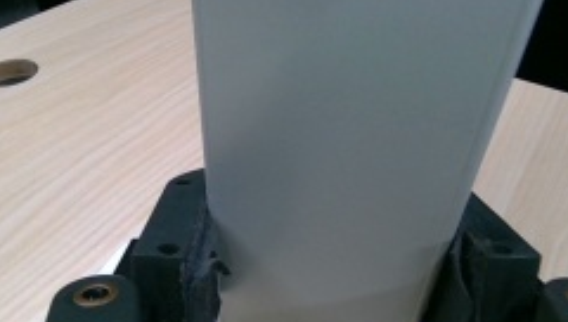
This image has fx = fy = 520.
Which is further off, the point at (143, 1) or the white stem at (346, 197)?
It's the point at (143, 1).
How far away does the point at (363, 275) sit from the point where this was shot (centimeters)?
The camera is 8.5 cm from the point at (363, 275).
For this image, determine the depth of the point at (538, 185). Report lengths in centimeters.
Maybe 34.6 cm.
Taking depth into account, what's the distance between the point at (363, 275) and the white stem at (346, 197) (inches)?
Somewhere around 0.6 in.
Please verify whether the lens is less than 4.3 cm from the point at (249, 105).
no
